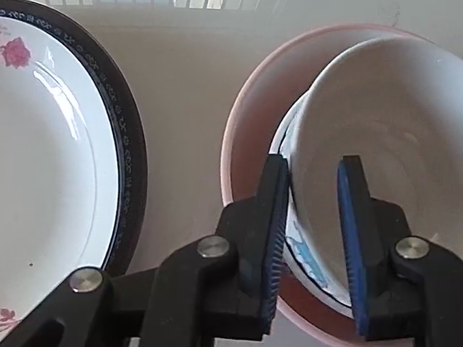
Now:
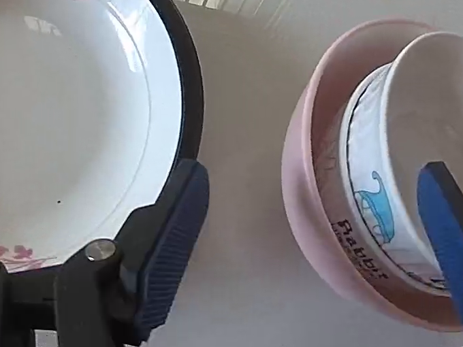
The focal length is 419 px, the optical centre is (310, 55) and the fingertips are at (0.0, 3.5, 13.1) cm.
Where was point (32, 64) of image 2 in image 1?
out of view
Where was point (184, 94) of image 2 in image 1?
[127, 142]
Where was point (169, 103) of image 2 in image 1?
[107, 155]
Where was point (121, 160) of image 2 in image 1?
[78, 216]
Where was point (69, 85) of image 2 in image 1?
[24, 151]
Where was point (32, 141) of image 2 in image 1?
[1, 210]
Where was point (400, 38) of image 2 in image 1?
[335, 50]
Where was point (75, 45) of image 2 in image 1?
[23, 112]
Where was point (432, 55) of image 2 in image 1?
[369, 63]
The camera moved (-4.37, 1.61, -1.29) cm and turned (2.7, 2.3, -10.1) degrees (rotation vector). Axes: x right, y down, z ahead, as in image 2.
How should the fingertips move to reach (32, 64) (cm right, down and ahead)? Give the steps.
Same point in image 1: out of view, so can't triangulate
Depth ≈ 17.4 cm
Right of the camera ≈ -13.8 cm
Down from the camera ≈ 0.5 cm
From the fingertips = (right, down, depth) − fingertips = (-13.8, 0.5, 17.4) − (0.0, 3.5, 13.1) = (-13.8, -3.0, 4.3) cm
Between the fingers? no
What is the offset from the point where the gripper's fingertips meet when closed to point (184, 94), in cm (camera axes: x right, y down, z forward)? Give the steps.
Same point in image 1: (127, 142)
Lens distortion: too large to triangulate
Depth ≈ 17.9 cm
Right of the camera ≈ -5.6 cm
Down from the camera ≈ 1.8 cm
From the fingertips = (right, down, depth) − fingertips = (-5.6, 1.8, 17.9) − (0.0, 3.5, 13.1) = (-5.6, -1.7, 4.8) cm
Between the fingers? no
